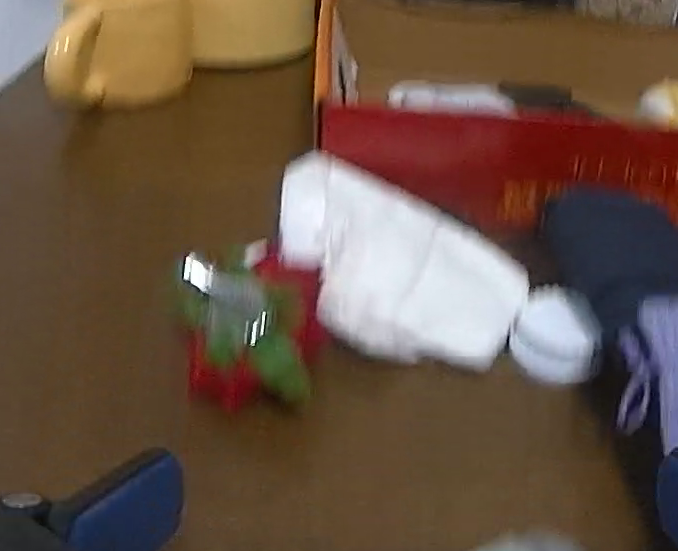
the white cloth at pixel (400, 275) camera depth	0.302 m
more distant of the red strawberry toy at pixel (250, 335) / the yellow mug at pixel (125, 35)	The yellow mug
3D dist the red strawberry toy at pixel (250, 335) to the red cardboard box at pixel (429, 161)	0.134 m
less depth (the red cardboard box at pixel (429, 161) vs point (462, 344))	Point (462, 344)
